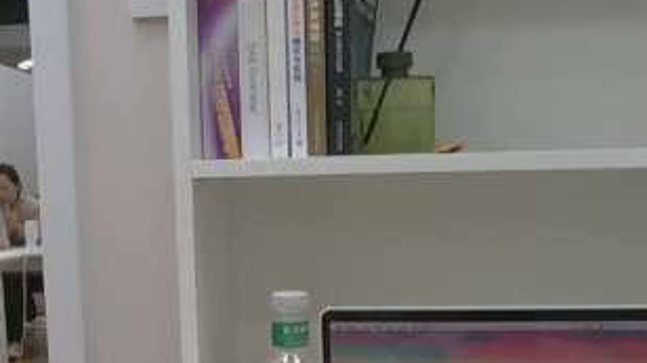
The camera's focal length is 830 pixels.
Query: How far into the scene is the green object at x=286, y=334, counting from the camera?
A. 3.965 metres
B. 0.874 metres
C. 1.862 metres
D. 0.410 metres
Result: B. 0.874 metres
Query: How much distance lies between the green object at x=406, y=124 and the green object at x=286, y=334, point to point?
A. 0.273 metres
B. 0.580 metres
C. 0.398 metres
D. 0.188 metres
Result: A. 0.273 metres
